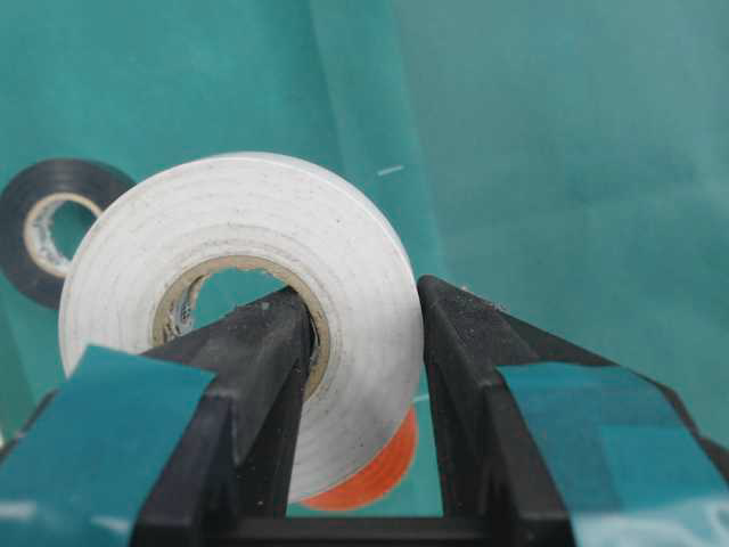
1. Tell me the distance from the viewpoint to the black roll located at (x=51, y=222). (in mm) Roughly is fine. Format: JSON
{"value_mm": 335}
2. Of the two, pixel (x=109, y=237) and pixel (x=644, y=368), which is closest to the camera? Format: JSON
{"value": "pixel (x=109, y=237)"}
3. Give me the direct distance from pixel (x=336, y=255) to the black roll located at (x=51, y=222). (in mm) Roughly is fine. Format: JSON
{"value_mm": 238}
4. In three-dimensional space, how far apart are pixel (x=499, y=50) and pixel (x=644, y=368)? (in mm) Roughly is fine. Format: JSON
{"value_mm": 170}
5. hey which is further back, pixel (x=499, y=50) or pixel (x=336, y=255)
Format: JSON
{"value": "pixel (x=499, y=50)"}
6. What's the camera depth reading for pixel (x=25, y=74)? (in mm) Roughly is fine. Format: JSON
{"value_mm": 329}
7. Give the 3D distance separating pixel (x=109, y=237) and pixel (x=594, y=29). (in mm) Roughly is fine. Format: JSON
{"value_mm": 267}
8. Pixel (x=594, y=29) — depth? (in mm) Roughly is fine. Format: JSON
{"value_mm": 331}
